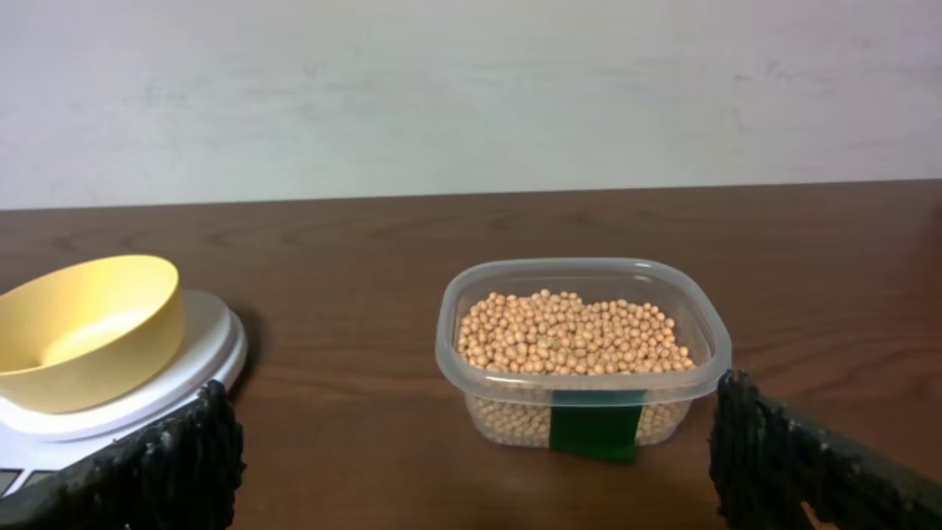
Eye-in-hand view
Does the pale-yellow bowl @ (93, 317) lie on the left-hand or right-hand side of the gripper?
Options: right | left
left

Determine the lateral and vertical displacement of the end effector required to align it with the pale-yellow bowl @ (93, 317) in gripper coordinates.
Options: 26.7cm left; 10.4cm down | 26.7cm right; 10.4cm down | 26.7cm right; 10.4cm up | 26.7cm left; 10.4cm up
26.7cm left; 10.4cm down

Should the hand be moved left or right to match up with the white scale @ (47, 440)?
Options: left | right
left

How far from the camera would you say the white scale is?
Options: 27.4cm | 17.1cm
27.4cm

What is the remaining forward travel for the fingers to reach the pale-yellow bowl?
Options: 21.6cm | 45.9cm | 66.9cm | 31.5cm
21.6cm

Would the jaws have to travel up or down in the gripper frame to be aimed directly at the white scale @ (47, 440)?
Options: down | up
down

